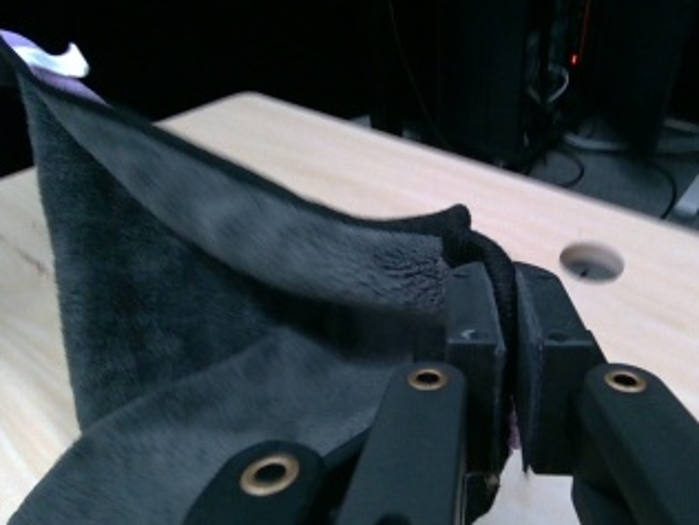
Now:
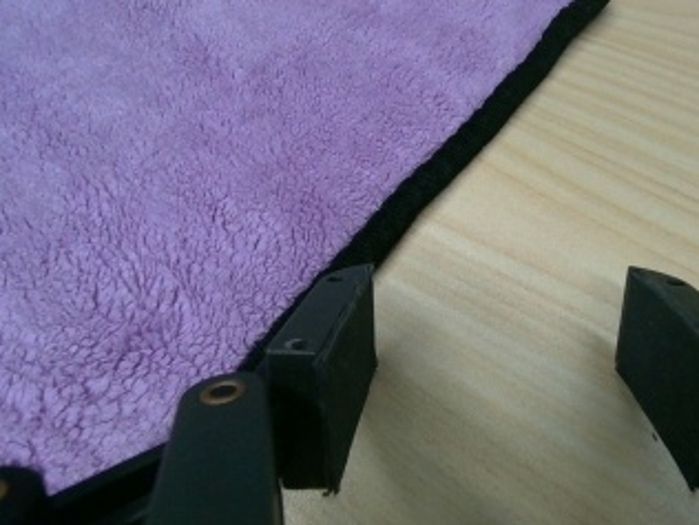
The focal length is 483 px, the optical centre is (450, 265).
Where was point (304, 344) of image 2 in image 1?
on the gripper
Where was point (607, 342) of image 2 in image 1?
out of view
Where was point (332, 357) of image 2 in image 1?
on the gripper
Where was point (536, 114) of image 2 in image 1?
out of view
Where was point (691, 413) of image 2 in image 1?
on the gripper
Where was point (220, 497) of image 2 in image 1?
on the gripper
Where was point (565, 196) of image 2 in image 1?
out of view
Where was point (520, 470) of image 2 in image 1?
out of view
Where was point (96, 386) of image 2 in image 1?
out of view
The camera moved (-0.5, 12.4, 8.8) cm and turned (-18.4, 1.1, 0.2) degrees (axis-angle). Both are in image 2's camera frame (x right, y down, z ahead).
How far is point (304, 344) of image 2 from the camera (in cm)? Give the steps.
In image 1: it moves with the camera, so can't triangulate
Depth ≈ 6.7 cm
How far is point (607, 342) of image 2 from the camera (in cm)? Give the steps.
In image 1: out of view, so can't triangulate
Depth ≈ 11.1 cm
